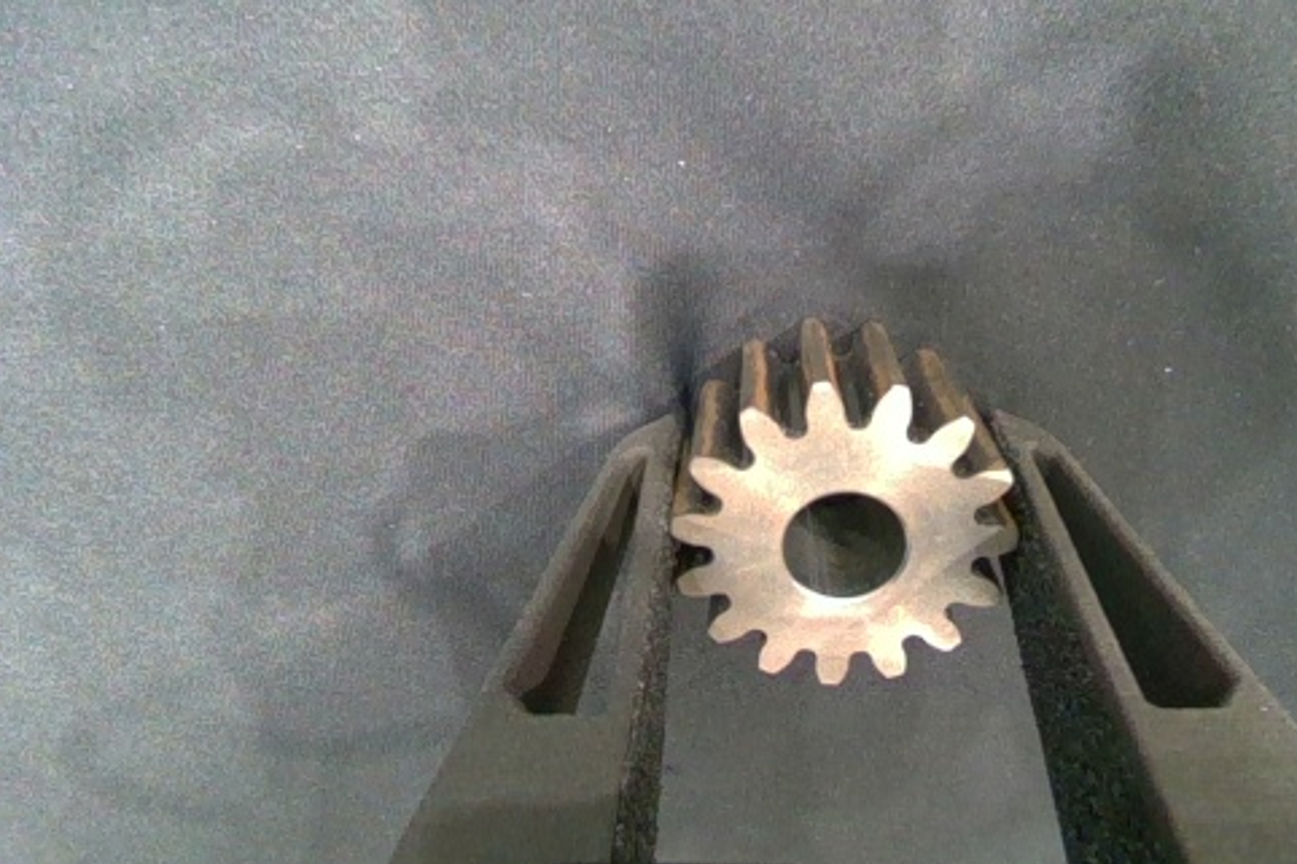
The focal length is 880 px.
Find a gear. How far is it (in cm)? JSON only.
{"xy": [848, 445], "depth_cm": 10.0}
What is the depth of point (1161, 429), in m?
0.12
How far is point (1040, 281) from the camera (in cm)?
11.3
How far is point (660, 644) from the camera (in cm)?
9.3
